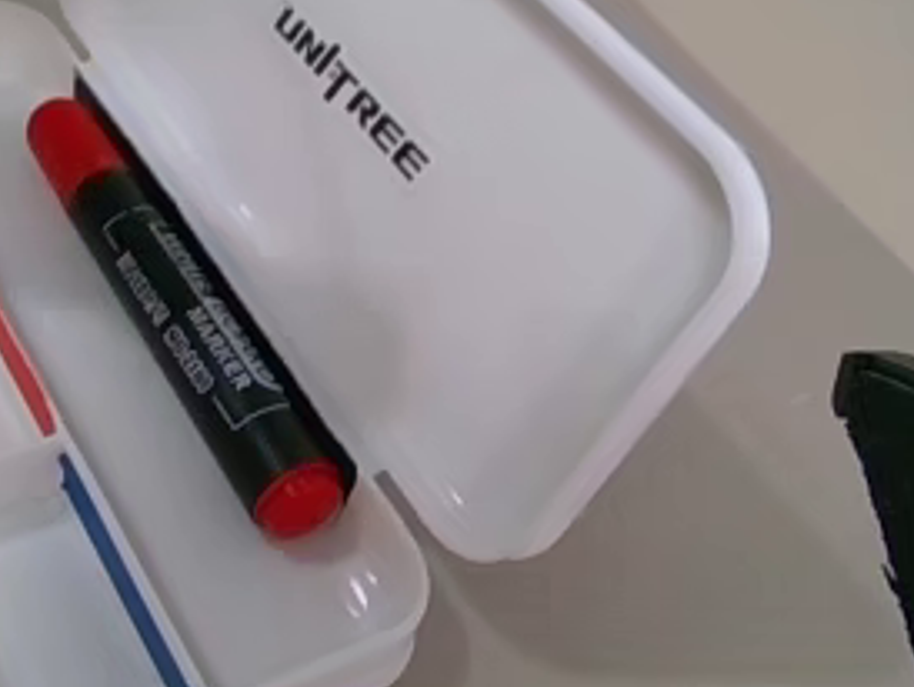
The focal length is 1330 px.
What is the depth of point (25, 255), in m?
0.312
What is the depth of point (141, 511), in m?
0.265
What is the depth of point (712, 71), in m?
0.429
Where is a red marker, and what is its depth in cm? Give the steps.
Position in the image: (188, 315)
Edges: (148, 341), (225, 288)
Apparent size = sqrt((225 - 148)^2 + (341 - 288)^2) = 93 px
Actual size ≈ 1.9 cm
Distance from the camera = focal length * actual size / apparent size = 1330 * 1.9 / 93 = 27.2 cm
